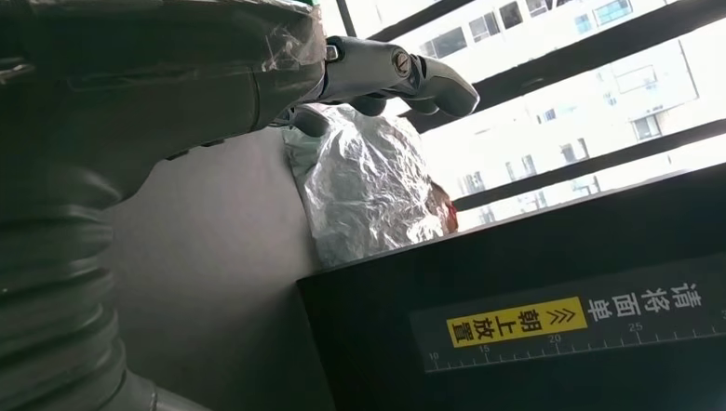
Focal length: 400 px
In terms of depth, which comes first from the camera: pixel (161,258) or pixel (388,276)?
=> pixel (161,258)
Estimate the real-world distance between pixel (708,341) and pixel (618,210). [cm] A rough figure will do. Just the number.
=> 9
How far does the camera sit from pixel (186,286) in cm? A rough figure will do. Just the number.
=> 26
Can you see whether pixel (618,210) or pixel (491,360) is farther from the camera?
=> pixel (491,360)
Pixel (708,341) — depth in cm? A rough figure will do. Just the number.
=> 23
What's the distance between pixel (654,393) and pixel (186,286) in cm? A rough figure will do. Just the number.
=> 31
What's the distance from my viewpoint to pixel (654,393) in cm? A rough figure will do. Just the number.
=> 25
